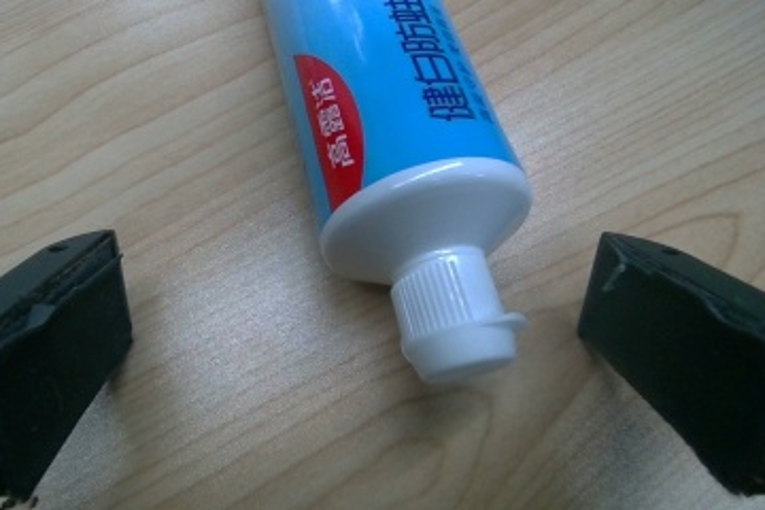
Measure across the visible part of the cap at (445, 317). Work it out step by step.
Physical size ≈ 1.5 cm
Edge pixels: (403, 331), (498, 300)
Size in the image = √((498 − 403)² + (331 − 300)²) = 100 px
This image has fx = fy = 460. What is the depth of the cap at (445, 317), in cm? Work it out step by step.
Distance = focal length × physical size ÷ size in the image = 460 × 1.5 ÷ 100 = 6.9 cm
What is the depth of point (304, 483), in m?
0.09
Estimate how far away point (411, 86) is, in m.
0.07
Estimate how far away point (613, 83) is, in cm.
12.3
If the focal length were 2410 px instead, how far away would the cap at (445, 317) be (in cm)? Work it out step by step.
Distance = focal length × physical size ÷ size in the image = 2410 × 1.5 ÷ 100 = 36.1 cm
